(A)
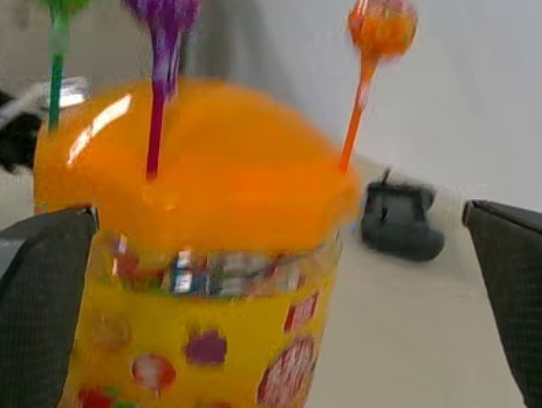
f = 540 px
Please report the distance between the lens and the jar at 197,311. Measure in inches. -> 7.6
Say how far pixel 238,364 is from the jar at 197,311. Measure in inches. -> 1.2
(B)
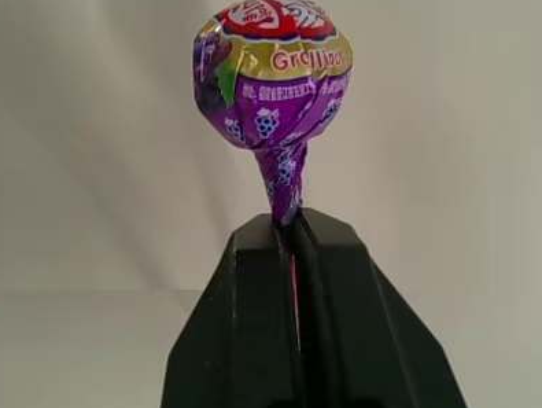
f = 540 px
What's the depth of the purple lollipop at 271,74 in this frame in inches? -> 3.2
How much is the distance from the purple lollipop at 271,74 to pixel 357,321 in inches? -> 1.5
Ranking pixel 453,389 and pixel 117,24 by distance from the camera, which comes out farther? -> pixel 117,24
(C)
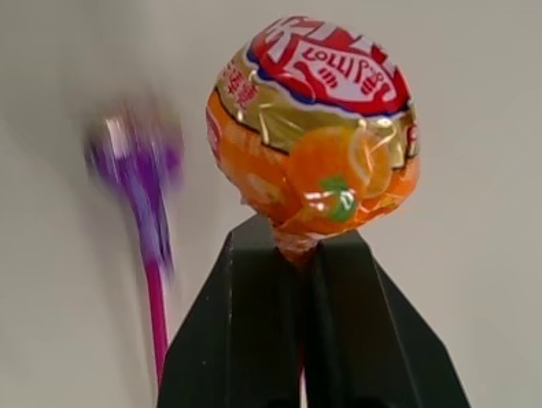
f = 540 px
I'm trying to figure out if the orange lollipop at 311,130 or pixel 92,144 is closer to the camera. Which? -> orange lollipop at 311,130
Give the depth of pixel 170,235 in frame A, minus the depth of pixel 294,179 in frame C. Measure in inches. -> 4.4
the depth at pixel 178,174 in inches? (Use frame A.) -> 7.1
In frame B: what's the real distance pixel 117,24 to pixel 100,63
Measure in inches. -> 0.4
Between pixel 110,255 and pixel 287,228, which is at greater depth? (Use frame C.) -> pixel 110,255
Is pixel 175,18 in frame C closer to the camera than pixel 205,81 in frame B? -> No.
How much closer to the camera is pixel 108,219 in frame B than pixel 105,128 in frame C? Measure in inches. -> 1.0
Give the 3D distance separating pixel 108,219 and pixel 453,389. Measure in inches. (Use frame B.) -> 3.3
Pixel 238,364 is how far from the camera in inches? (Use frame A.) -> 8.2
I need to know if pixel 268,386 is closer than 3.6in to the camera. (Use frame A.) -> No.
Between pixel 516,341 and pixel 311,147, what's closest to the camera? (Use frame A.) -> pixel 516,341
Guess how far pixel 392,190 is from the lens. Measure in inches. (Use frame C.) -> 2.8
